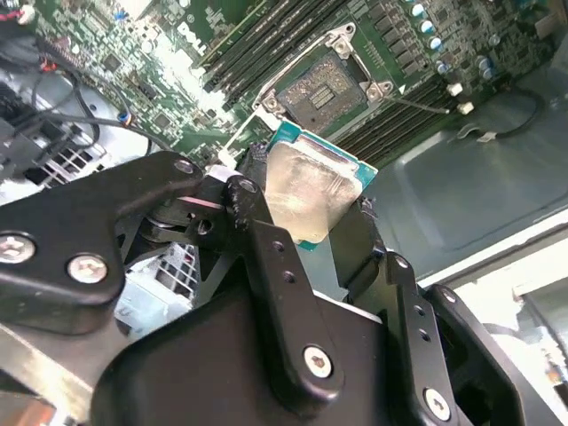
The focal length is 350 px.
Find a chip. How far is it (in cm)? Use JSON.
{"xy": [326, 92], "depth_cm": 29.0}
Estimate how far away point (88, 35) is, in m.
0.271
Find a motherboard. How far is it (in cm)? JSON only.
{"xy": [371, 74], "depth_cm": 28.2}
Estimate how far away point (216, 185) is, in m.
0.115
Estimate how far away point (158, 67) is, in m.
0.284
